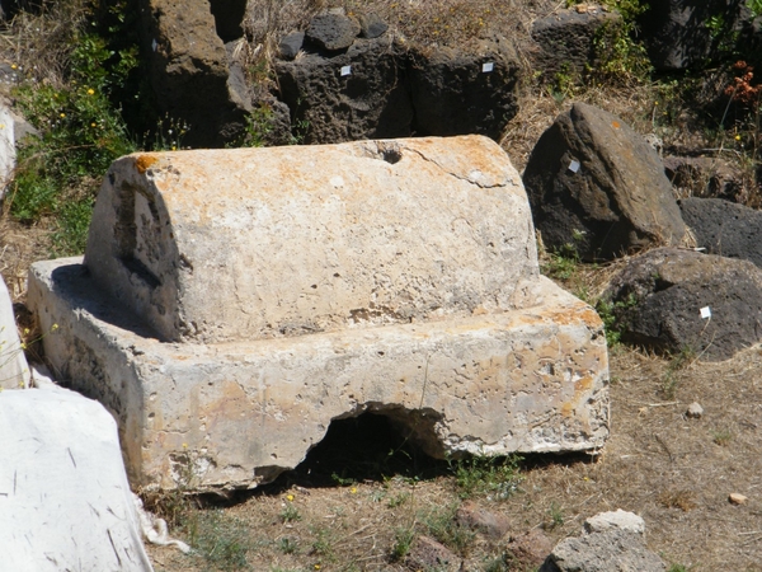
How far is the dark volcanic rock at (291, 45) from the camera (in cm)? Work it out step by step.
Edge pixels: (291, 32), (291, 60)
Actual span ≈ 21.6 cm
Apparent span = 60 - 32 = 28 px
Focal length ≈ 2010 px
Depth = focal length × actual span / apparent span = 2010 × 21.6 / 28 = 1550.6 cm
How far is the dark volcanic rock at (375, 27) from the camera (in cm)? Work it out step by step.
Edge pixels: (360, 25), (388, 25)
Actual span ≈ 22.0 cm
Apparent span = 388 - 360 = 28 px
Depth = focal length × actual span / apparent span = 2010 × 22.0 / 28 = 1579.3 cm
